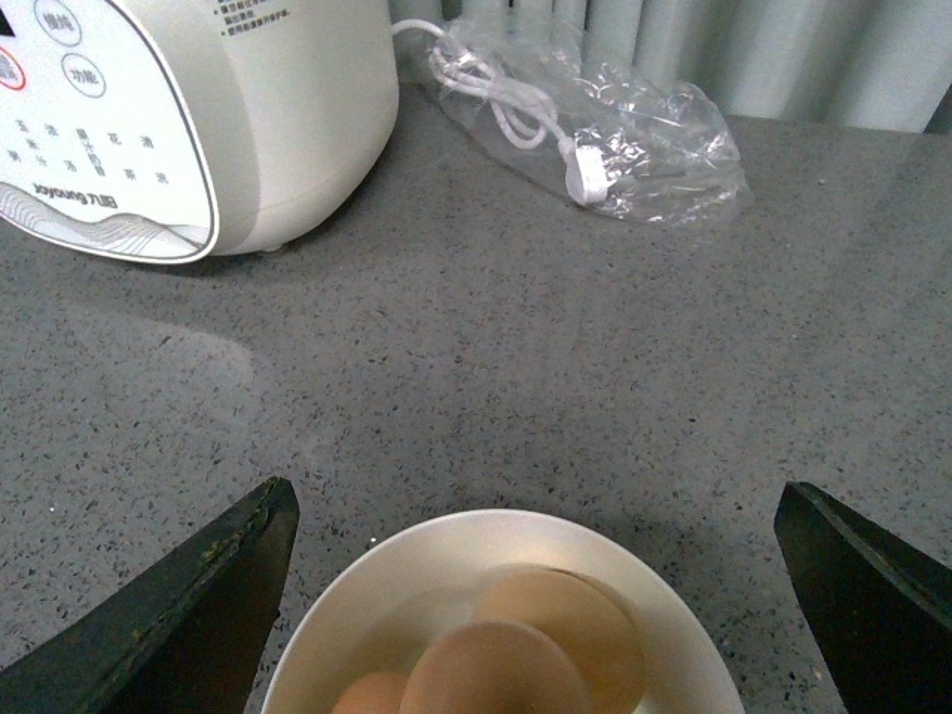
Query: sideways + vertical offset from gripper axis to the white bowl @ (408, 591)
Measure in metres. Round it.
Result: 0.03 metres left and 0.08 metres down
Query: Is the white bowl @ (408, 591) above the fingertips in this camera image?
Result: no
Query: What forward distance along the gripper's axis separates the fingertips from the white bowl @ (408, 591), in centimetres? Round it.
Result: 4 centimetres
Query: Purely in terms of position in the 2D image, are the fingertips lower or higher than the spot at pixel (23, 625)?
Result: higher
